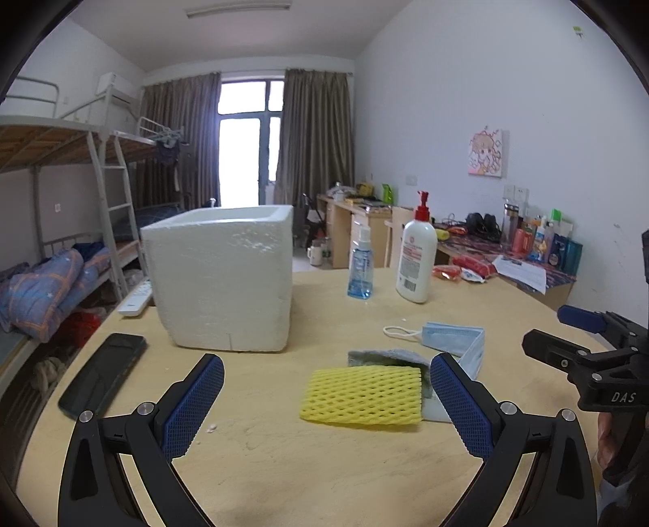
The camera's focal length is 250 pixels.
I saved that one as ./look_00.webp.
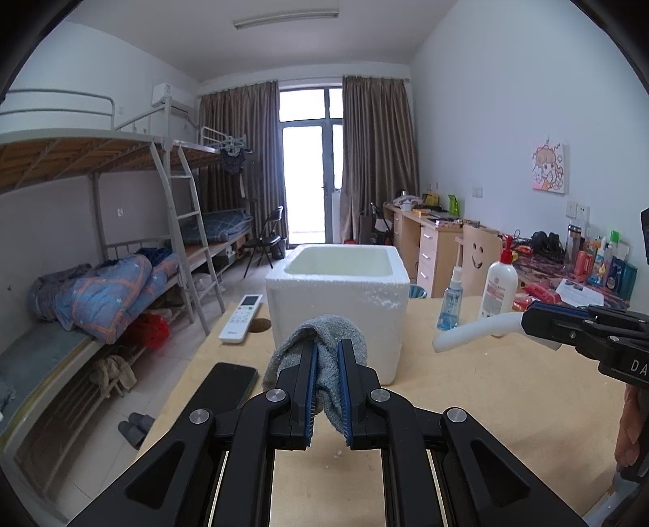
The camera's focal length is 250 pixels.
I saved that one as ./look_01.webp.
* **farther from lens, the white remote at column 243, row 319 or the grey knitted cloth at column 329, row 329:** the white remote
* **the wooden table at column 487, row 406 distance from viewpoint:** 10.5 in
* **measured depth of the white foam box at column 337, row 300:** 11.5 in
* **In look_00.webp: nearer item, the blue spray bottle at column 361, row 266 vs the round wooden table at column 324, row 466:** the round wooden table
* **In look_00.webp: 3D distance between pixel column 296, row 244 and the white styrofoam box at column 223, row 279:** 127.3 in
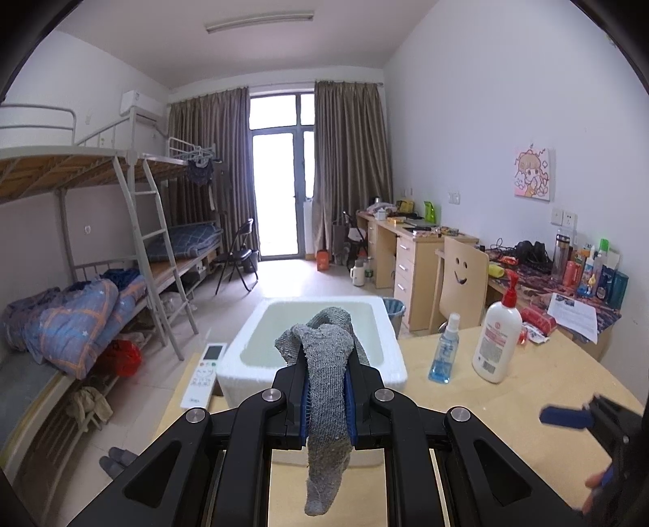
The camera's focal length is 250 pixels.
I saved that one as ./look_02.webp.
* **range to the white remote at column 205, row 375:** 15.3 in
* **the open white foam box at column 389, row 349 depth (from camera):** 9.3 in
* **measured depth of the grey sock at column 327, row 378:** 3.5 in
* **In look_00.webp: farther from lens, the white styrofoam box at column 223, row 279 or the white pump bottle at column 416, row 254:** the white pump bottle
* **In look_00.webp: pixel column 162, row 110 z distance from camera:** 96.4 in
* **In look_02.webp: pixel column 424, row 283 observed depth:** 67.3 in
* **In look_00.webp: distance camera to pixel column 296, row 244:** 135.2 in
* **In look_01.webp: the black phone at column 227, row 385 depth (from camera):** 12.6 in
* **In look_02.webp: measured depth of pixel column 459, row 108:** 58.5 in
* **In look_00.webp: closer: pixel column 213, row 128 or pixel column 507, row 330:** pixel column 507, row 330
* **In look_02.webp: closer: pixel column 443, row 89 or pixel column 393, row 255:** pixel column 443, row 89
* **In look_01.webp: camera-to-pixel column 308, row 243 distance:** 155.2 in
